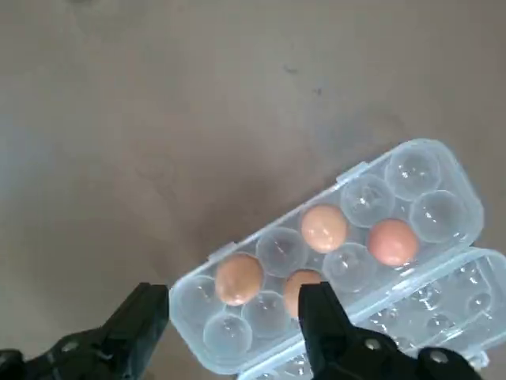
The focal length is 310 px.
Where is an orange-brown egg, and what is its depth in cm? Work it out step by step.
Position in the image: (304, 276)
Opposite edges: (286, 308), (311, 270)
Apparent size = sqrt((311 - 286)^2 + (308 - 270)^2) = 45 px
Real size: about 4.3 cm
Depth = focal length * real size / apparent size = 310 * 4.3 / 45 = 29.6 cm
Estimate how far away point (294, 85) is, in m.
0.307
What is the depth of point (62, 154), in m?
0.332
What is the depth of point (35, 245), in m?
0.346
